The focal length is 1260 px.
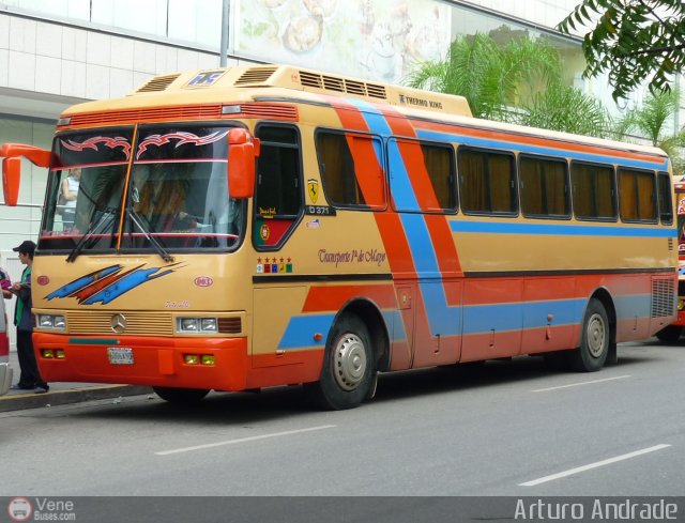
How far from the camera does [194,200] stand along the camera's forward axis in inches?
470

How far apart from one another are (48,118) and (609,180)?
1171 cm

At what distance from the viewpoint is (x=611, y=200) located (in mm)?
18484

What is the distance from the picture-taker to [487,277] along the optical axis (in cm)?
1552

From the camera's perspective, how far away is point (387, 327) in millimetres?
13695

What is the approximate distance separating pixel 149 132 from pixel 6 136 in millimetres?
12390

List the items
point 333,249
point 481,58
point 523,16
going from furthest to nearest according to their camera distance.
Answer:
1. point 523,16
2. point 481,58
3. point 333,249

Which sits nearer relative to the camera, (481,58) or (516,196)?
(516,196)

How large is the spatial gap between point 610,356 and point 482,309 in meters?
4.43

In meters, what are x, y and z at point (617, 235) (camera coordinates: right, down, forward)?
(4.04, -0.38, 18.47)

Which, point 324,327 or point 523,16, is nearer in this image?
point 324,327

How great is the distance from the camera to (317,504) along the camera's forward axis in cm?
817

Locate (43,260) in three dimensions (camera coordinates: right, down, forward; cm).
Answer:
(-302, -1, 1266)

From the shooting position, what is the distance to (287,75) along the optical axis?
13.1 meters

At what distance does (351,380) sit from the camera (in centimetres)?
1323

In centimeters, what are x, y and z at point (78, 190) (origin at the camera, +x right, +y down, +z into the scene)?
(-265, -71, 1262)

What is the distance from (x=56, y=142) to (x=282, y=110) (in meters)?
2.43

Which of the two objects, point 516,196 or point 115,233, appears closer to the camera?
point 115,233

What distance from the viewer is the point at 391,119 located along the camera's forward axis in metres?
14.1

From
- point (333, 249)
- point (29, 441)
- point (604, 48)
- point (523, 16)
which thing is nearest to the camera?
point (604, 48)

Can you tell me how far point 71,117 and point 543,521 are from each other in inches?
287

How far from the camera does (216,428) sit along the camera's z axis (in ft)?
39.2

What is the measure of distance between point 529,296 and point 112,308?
20.7 ft
